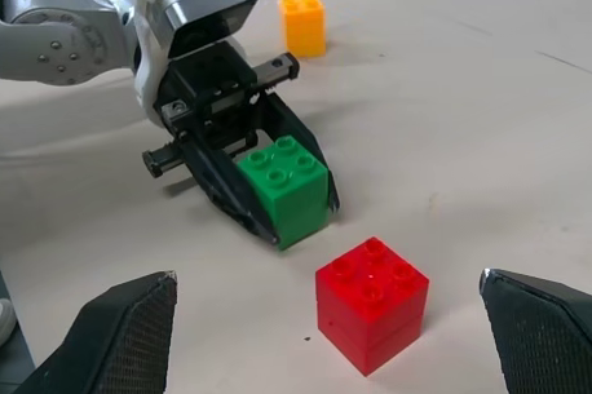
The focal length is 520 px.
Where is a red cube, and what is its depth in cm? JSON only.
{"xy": [371, 293], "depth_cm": 18.1}
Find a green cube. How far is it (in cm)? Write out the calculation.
Position in the image: (288, 177)
Edge pixels: (271, 145), (315, 231)
Size in the image = sqrt((315 - 271)^2 + (231 - 145)^2) = 97 px
Physical size ≈ 4.7 cm
Distance = focal length * physical size / size in the image = 520 * 4.7 / 97 = 25.2 cm
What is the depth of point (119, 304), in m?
0.078
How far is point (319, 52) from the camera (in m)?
0.392
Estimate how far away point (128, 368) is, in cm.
7.3
